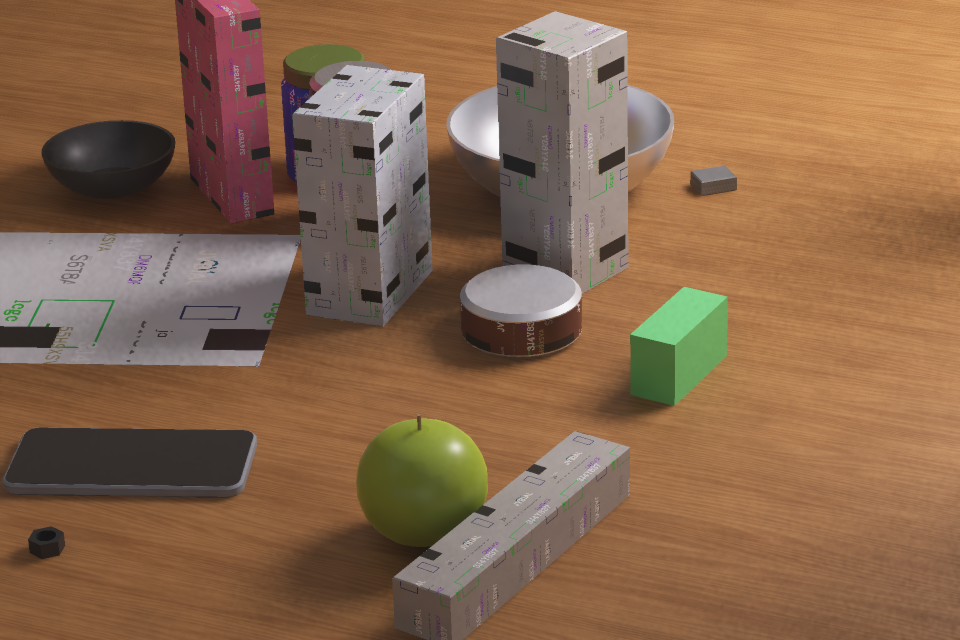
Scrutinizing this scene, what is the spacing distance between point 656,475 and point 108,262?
512 mm

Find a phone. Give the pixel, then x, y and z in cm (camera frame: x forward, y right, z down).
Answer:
(131, 462), at (171.1, -22.4, 9.2)

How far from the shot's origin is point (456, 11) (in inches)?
96.02

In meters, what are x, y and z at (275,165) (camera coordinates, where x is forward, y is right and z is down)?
(2.143, -0.165, -0.124)

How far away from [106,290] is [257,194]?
0.519 feet

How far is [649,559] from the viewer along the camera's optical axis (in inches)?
63.22

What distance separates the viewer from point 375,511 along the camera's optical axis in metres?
1.60

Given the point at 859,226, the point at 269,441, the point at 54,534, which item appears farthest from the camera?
the point at 859,226

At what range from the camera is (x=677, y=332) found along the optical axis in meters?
1.77

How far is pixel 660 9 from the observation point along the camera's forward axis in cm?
242.8

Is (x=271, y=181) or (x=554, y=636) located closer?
(x=554, y=636)

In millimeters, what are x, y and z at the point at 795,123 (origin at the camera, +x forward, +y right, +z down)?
(2186, 259, -162)

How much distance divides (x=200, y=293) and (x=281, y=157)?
0.25 m

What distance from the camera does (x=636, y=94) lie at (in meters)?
2.11

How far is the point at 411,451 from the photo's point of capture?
1.59m

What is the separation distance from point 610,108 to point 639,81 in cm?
40.0

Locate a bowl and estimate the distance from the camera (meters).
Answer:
[109, 157], 2.143 meters

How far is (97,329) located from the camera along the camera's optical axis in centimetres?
189.6

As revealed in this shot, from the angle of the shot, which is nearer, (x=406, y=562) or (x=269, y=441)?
(x=406, y=562)
